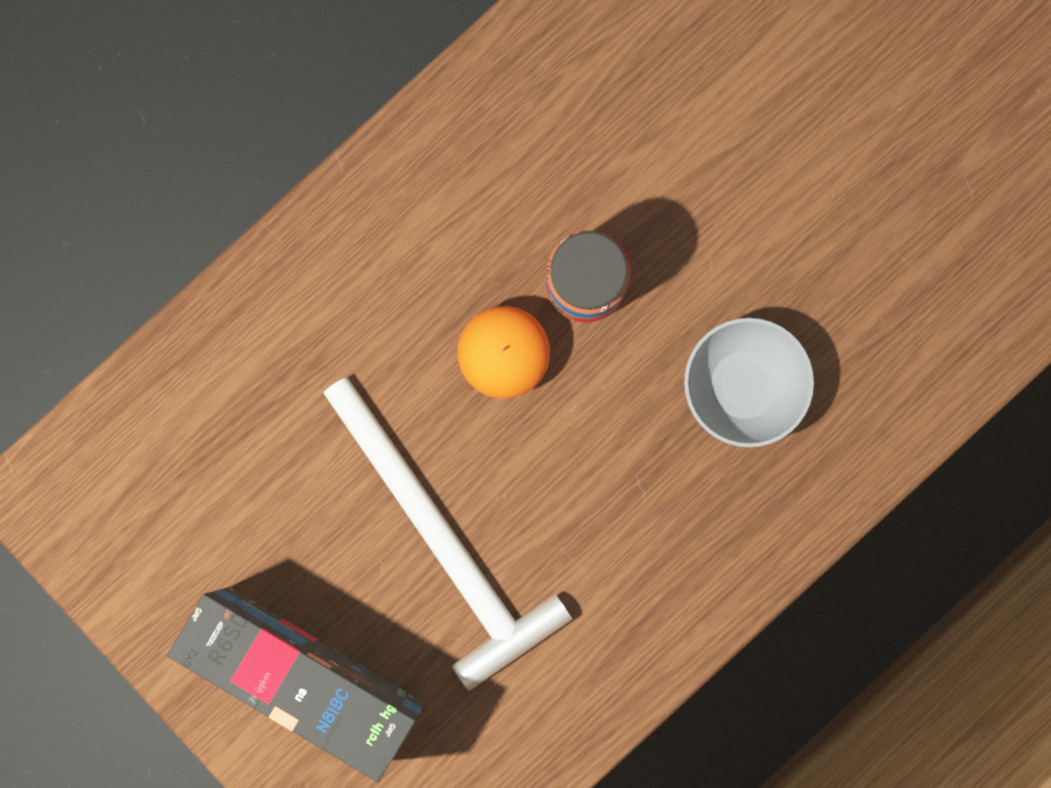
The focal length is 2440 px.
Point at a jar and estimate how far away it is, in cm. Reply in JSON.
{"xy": [588, 276], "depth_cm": 203.9}
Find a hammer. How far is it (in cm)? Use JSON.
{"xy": [448, 550], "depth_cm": 213.1}
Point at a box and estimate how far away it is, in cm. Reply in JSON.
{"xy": [296, 680], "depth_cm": 198.2}
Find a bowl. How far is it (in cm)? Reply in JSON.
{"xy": [749, 383], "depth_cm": 215.8}
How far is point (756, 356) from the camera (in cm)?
215.8
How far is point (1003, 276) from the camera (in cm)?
216.5
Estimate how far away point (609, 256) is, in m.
2.04
